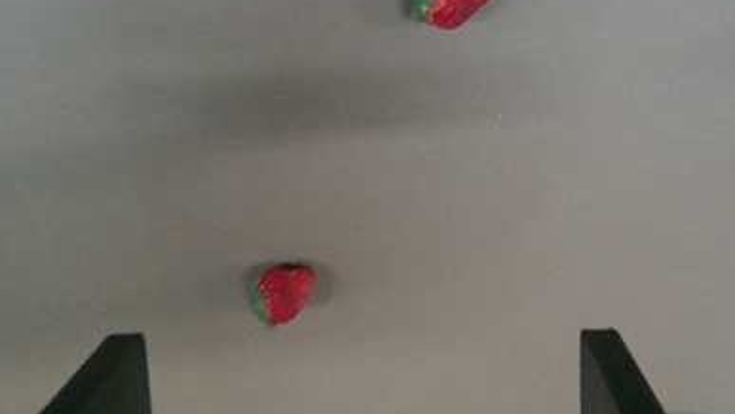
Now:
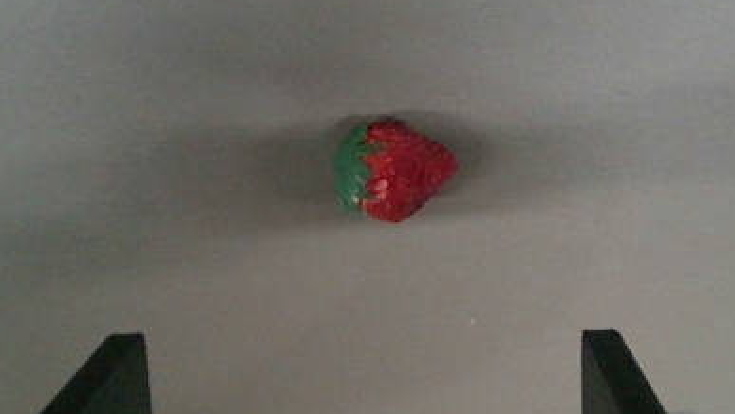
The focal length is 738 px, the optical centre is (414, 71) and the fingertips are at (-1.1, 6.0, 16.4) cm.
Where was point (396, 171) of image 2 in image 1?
out of view
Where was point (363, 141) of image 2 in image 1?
out of view
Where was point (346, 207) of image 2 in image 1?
[417, 16]
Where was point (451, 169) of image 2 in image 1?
out of view
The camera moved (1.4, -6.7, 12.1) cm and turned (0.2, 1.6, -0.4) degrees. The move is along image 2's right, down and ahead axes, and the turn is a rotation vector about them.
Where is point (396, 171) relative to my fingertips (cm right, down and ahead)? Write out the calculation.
Same point in image 1: out of view, so can't triangulate
Estimated depth ≈ 22.7 cm
Right of the camera = (x - centre x) * depth / focal length = (396 - 414) * 22.7 / 738 = -0.6 cm
Down from the camera = (y - centre y) * depth / focal length = (171 - 71) * 22.7 / 738 = 3.1 cm
Offset = (right, down, depth) - fingertips = (-0.6, 3.1, 22.7) - (-1.1, 6.0, 16.4) = (0.5, -2.9, 6.3) cm
Is that point where the fingertips would close? no
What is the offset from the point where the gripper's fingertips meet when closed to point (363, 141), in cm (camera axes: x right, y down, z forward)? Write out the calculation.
Same point in image 1: out of view, so can't triangulate
Estimated depth ≈ 23.3 cm
Right of the camera = (x - centre x) * depth / focal length = (363 - 414) * 23.3 / 738 = -1.6 cm
Down from the camera = (y - centre y) * depth / focal length = (141 - 71) * 23.3 / 738 = 2.2 cm
Offset = (right, down, depth) - fingertips = (-1.6, 2.2, 23.3) - (-1.1, 6.0, 16.4) = (-0.5, -3.8, 6.9) cm
Is that point where the fingertips would close? no
